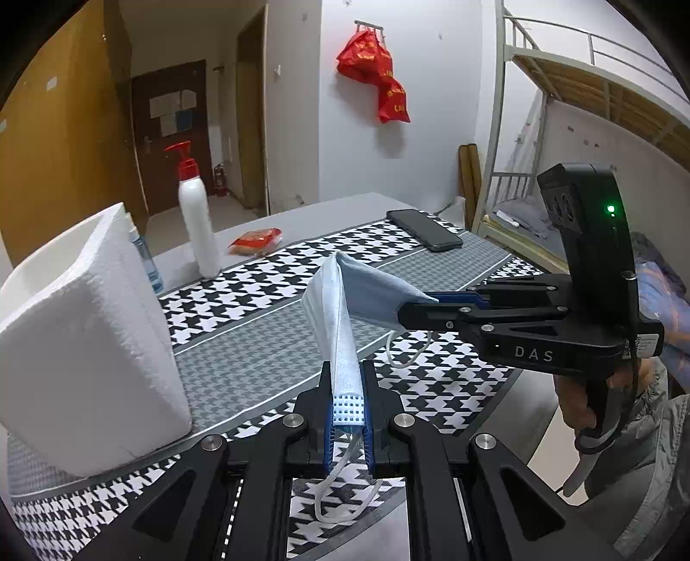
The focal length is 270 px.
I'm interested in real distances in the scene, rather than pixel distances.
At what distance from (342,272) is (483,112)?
256.4 cm

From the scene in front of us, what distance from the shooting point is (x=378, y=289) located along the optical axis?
15.5cm

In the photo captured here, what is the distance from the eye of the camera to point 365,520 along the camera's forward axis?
0.448ft

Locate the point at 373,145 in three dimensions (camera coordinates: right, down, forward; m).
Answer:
(0.157, -0.929, 1.392)

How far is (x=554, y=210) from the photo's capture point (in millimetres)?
132

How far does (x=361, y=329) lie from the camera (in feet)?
0.930

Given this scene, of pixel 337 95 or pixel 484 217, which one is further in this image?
pixel 484 217

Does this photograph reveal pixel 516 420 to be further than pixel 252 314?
No

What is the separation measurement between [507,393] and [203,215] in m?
0.410

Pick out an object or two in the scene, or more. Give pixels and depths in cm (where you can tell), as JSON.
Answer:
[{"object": "table", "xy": [268, 345], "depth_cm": 26.2}, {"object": "blue mask", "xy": [345, 311], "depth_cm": 12.4}, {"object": "red packet", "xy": [256, 240], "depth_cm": 39.7}, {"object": "phone", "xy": [425, 225], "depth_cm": 48.0}, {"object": "white foam box", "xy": [86, 345]}, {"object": "pump bottle", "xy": [196, 225], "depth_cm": 29.8}]

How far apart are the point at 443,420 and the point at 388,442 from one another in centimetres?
15.4

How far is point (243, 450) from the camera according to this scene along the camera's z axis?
0.068 metres

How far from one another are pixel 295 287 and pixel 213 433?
20.7 cm

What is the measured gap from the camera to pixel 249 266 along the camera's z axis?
0.377m

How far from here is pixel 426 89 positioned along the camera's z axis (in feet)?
4.331

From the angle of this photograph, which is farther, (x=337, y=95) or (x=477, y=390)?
(x=337, y=95)

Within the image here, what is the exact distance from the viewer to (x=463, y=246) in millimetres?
446

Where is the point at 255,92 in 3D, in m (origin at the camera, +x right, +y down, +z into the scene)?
(-0.899, -2.033, 1.890)
